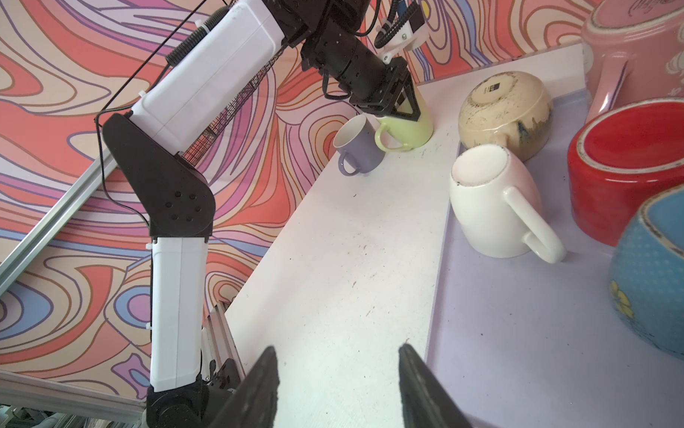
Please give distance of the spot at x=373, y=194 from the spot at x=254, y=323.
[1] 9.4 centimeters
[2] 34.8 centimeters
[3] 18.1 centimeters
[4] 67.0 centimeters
[2]
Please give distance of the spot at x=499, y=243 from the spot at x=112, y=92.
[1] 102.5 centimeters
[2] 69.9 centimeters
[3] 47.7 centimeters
[2]
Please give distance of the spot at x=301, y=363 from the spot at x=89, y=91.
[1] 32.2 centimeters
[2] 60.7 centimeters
[2]
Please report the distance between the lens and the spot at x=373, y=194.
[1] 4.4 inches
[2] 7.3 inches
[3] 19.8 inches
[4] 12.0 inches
[3]
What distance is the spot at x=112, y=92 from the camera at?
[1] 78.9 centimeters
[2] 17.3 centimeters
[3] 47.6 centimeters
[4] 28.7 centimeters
[3]
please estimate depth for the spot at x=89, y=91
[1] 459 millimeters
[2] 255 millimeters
[1]
